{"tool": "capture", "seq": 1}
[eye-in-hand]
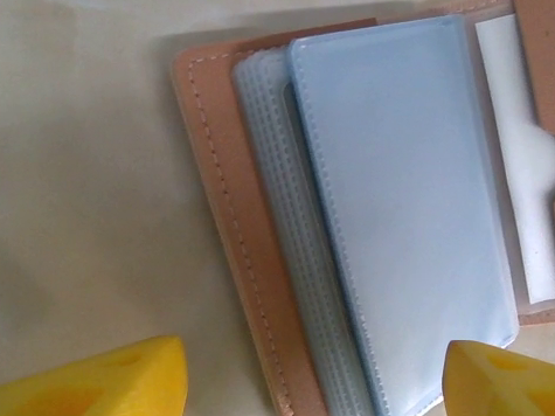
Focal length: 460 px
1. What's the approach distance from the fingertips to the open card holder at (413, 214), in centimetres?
3.0 centimeters
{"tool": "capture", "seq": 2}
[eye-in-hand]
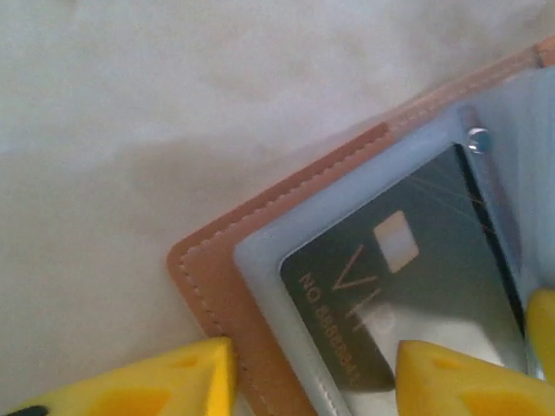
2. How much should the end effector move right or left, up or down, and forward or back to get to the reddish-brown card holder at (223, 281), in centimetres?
Left by 1.8 centimeters / up by 1.6 centimeters / forward by 0.6 centimeters
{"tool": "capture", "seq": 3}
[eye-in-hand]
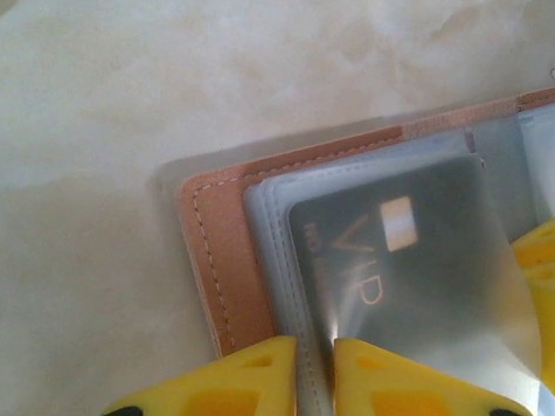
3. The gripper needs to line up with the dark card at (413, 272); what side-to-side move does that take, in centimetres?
Right by 2.2 centimeters
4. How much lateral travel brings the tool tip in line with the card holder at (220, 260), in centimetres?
Left by 2.0 centimeters
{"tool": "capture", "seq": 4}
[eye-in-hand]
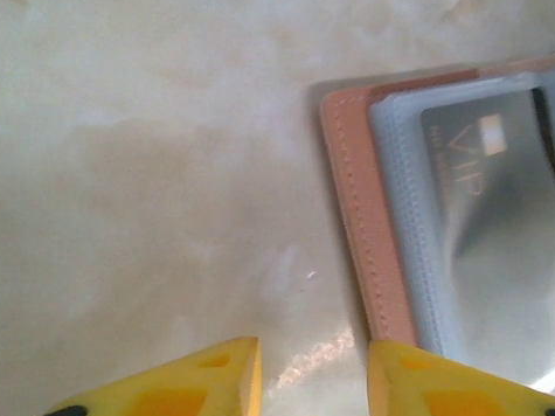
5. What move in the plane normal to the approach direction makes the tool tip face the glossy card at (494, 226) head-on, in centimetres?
Right by 5.2 centimeters / up by 0.5 centimeters
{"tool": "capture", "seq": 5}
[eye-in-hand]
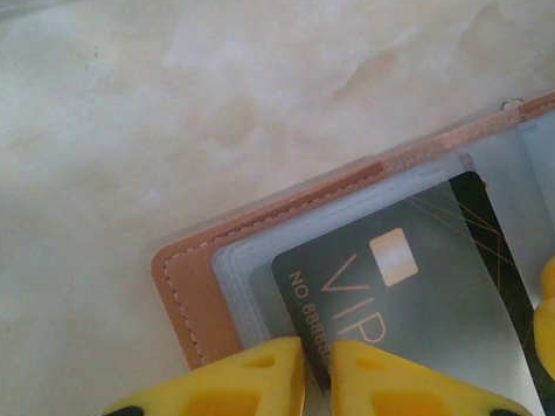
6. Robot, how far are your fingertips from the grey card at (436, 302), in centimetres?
3.2 centimeters
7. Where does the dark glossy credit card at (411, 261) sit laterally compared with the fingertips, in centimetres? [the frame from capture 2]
Right by 2.1 centimeters
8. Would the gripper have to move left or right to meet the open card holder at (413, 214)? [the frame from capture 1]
Right
